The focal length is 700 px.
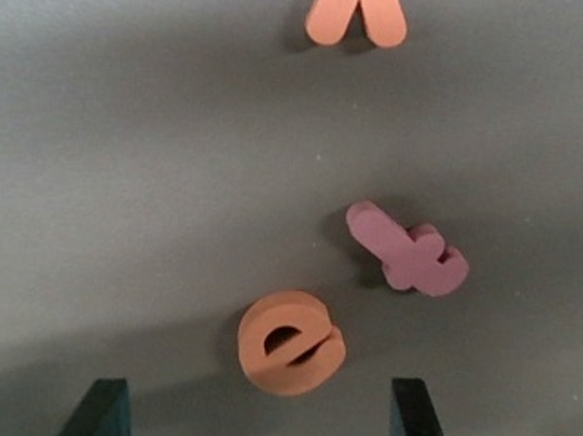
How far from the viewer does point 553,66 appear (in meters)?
0.172

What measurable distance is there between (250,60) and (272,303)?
6.1 cm

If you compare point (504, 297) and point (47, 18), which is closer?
point (47, 18)

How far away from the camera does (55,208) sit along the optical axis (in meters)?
0.169

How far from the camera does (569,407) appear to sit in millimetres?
206

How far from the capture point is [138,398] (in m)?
0.188

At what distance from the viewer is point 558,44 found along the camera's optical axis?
170 mm

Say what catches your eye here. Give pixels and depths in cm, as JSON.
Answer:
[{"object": "reddish letter", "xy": [406, 248], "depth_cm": 17.6}]

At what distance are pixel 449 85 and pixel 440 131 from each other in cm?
1.2

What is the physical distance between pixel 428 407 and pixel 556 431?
8.2cm

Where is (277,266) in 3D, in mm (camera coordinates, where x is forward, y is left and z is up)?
(181, 3, -12)

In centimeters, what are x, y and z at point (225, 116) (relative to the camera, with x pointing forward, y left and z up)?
(16.7, 1.6, 2.4)

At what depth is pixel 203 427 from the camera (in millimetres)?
193

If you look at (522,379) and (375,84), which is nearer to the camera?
(375,84)

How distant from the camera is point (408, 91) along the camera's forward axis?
17.0 centimetres

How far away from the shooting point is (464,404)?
0.201m

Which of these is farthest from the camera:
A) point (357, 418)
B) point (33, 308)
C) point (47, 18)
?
point (357, 418)

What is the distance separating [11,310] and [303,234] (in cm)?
7.4
